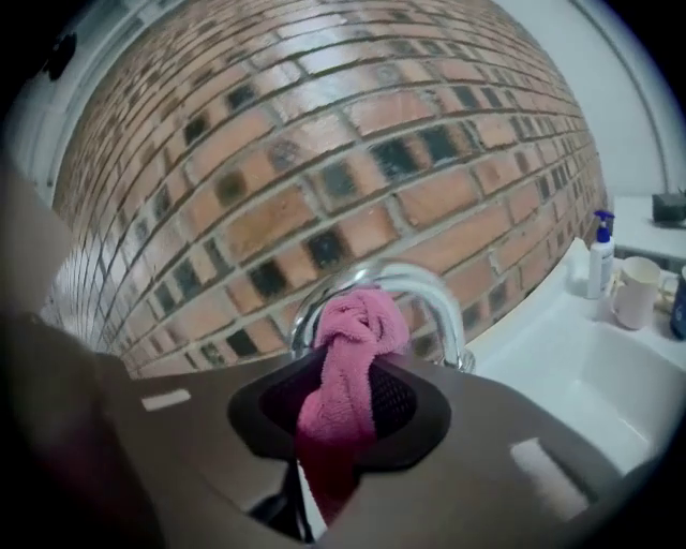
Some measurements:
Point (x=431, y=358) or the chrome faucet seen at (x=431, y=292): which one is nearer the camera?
Pretty sure it's the chrome faucet seen at (x=431, y=292).
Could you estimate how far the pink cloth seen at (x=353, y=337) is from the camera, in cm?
8.9 cm, roughly.
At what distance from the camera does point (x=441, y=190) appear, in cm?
16.4 cm, roughly.
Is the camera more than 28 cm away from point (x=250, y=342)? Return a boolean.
False
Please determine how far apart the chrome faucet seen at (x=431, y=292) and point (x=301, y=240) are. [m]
Approximately 0.135 m.
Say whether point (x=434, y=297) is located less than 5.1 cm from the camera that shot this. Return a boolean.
False
